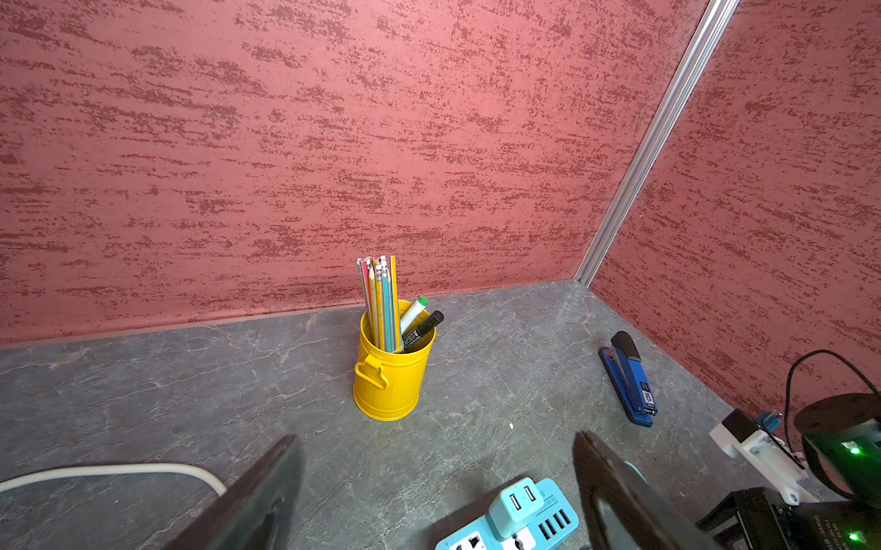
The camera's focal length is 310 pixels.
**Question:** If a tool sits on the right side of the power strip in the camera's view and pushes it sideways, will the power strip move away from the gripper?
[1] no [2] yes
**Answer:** 1

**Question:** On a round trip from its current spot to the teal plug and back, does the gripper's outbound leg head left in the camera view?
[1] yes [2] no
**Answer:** 2

